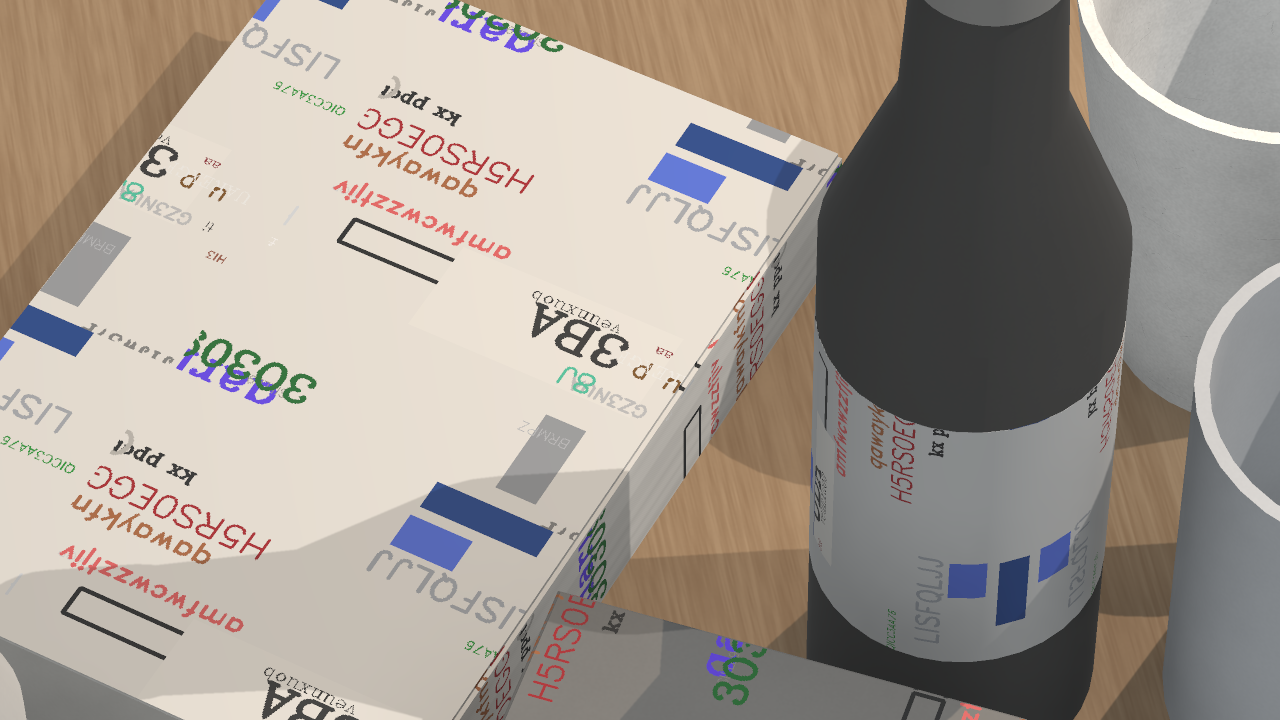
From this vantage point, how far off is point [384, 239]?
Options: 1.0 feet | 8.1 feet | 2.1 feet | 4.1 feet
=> 4.1 feet
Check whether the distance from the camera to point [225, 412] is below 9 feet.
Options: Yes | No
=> Yes
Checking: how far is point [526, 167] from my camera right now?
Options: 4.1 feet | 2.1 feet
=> 4.1 feet
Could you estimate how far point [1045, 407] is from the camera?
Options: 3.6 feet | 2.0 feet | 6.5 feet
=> 3.6 feet
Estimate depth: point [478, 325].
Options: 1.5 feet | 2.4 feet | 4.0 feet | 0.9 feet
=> 4.0 feet
